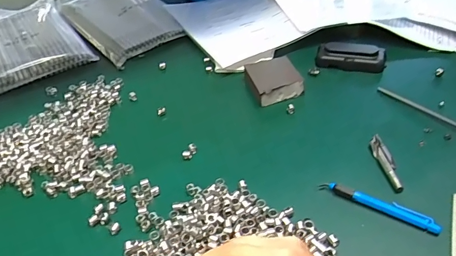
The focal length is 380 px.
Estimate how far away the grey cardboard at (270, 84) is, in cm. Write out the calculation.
Opposite edges: (249, 87), (299, 72)
Physical size across the view ≈ 7.7 cm
Size in the image = √((299 − 249)² + (87 − 72)²) = 52 px
Depth = focal length × physical size ÷ size in the image = 380 × 7.7 ÷ 52 = 56.3 cm
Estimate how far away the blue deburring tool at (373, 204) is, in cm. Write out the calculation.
Opposite edges: (323, 183), (441, 230)
Physical size across the view ≈ 13.2 cm
Size in the image = √((441 − 323)² + (230 − 183)²) = 127 px
Depth = focal length × physical size ÷ size in the image = 380 × 13.2 ÷ 127 = 39.5 cm
